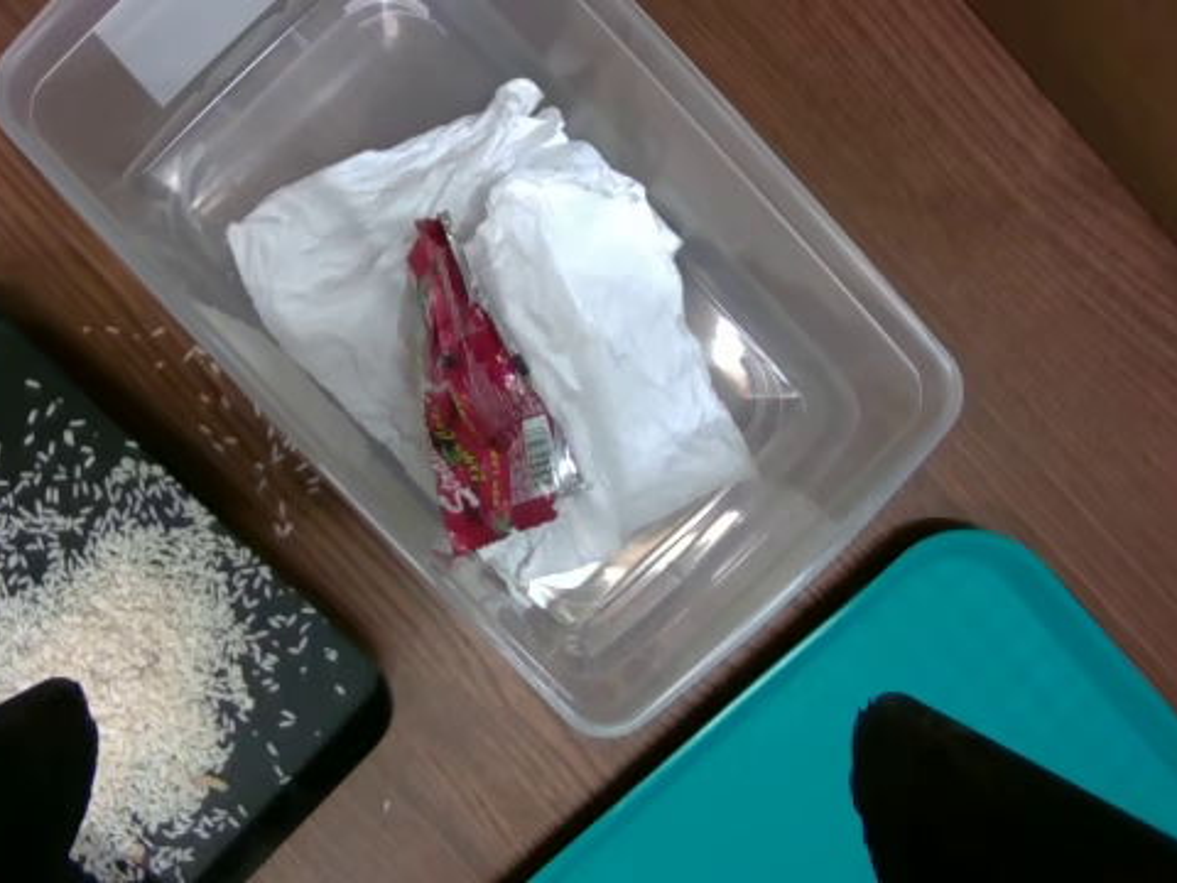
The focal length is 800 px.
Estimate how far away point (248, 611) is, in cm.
36.6
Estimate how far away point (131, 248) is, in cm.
27.2
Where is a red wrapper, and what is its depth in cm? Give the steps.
Pixel: (501, 450)
Edge pixels: (418, 221), (520, 529)
Size in pixels = √((520 − 418)² + (529 − 221)²) = 324 px
Physical size ≈ 13.1 cm
Depth = focal length × physical size ÷ size in pixels = 800 × 13.1 ÷ 324 = 32.3 cm
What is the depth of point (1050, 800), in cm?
6.7
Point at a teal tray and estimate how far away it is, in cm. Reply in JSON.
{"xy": [969, 634], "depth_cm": 38.2}
